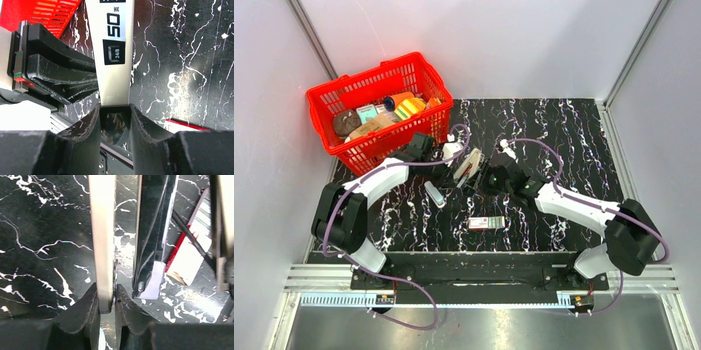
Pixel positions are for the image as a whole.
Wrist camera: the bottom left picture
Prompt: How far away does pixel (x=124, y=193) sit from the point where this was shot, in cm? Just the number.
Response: 23.2

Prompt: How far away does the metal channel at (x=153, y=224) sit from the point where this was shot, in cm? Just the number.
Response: 10.4

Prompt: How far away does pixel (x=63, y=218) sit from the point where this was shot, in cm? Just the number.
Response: 21.3

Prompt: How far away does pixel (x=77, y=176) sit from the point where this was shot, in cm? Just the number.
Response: 21.3

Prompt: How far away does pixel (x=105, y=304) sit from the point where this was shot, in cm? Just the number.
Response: 11.0

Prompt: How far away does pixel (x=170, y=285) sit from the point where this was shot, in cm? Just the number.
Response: 26.5

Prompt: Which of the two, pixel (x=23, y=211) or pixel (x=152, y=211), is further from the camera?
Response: pixel (x=23, y=211)

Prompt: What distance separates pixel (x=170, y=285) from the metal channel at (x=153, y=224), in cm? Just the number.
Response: 17.5

